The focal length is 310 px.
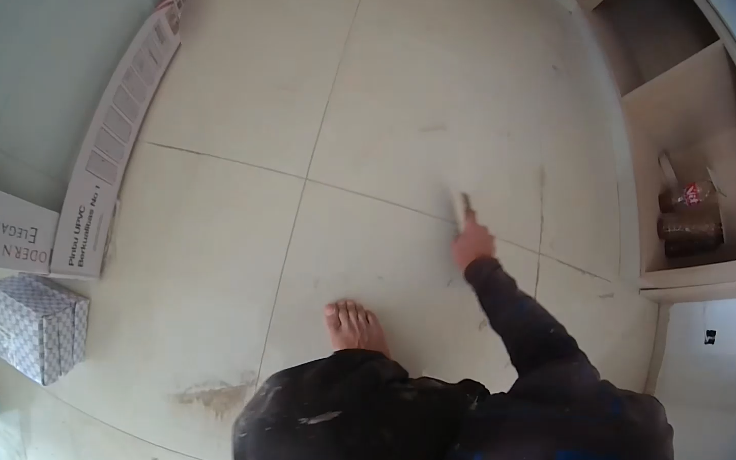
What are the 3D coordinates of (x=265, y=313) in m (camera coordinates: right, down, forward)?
(-0.181, 0.149, 0.523)

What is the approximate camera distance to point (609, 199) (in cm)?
88.2

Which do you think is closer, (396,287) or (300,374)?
(300,374)

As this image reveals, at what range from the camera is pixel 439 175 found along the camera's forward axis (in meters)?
0.665

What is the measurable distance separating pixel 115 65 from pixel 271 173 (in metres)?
0.373

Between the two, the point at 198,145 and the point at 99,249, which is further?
the point at 198,145

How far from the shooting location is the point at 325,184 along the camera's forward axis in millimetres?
594

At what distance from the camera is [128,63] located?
0.381 meters

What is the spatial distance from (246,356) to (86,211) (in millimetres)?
390

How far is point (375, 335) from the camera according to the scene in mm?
537

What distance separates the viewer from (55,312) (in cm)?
30.1

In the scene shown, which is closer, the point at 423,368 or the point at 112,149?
the point at 112,149

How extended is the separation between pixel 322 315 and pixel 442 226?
305 mm

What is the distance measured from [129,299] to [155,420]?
249mm

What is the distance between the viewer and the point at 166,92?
522mm

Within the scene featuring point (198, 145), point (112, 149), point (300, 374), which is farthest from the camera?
point (198, 145)

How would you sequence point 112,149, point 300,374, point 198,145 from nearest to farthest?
point 300,374
point 112,149
point 198,145

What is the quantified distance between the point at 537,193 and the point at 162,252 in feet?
2.914

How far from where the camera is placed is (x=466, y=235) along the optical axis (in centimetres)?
56.9

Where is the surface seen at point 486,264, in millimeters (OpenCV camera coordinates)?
(195, 54, 488)

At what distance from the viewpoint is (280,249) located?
0.552 metres

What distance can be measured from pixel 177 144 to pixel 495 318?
26.12 inches

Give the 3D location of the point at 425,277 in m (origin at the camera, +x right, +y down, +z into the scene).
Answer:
(0.116, 0.094, 0.617)
